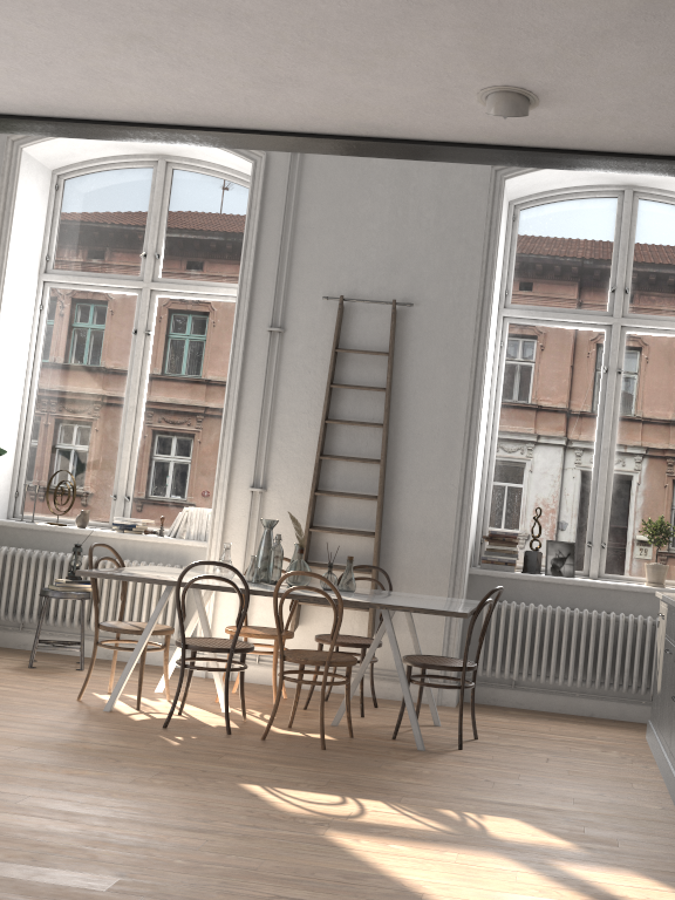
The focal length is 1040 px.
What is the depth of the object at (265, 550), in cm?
639.7
